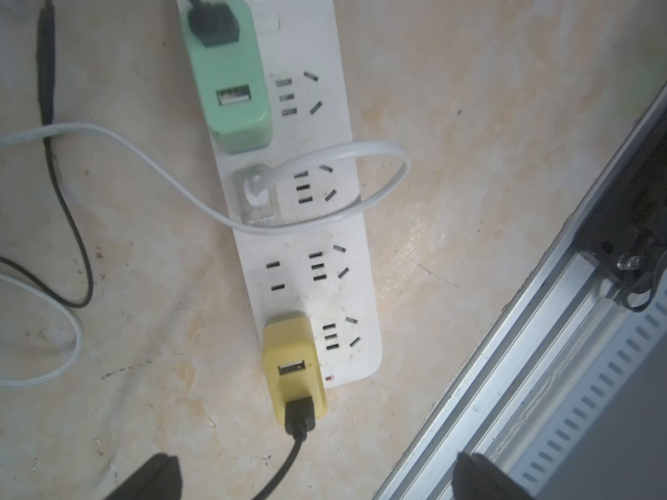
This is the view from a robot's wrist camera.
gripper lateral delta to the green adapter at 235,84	left 25 mm
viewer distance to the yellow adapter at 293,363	148 mm
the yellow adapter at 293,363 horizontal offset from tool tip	left 4 mm
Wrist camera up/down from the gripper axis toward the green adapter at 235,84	up
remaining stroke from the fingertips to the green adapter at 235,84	70 mm
